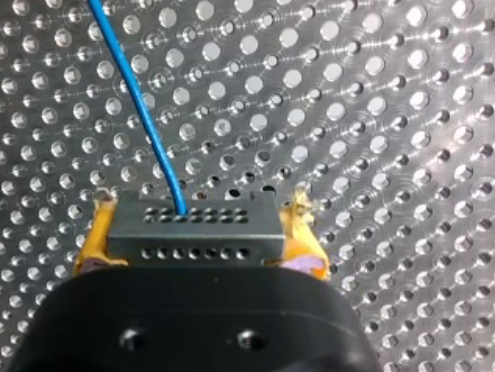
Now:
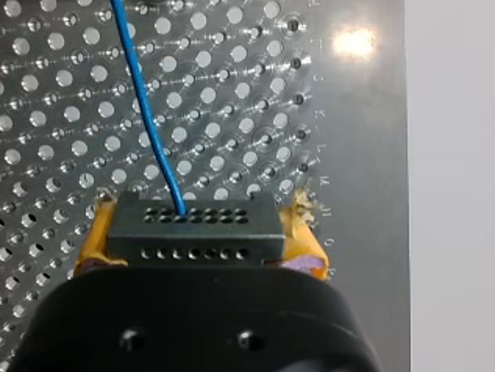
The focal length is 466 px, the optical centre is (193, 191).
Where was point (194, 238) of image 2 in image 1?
moved
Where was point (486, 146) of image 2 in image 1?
out of view
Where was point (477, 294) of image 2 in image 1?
out of view
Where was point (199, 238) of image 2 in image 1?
moved
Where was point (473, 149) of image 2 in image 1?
out of view
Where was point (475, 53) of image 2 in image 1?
out of view
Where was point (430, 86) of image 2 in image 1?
out of view
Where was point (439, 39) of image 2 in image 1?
out of view
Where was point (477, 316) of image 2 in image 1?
out of view
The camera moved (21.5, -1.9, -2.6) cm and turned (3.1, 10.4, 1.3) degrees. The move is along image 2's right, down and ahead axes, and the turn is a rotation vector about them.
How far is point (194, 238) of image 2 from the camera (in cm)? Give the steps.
Same point in image 1: it moved, so can't triangulate
Depth by eye ≈ 11.1 cm
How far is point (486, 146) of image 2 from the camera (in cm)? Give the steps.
Same point in image 1: out of view, so can't triangulate
Depth by eye ≈ 28.0 cm
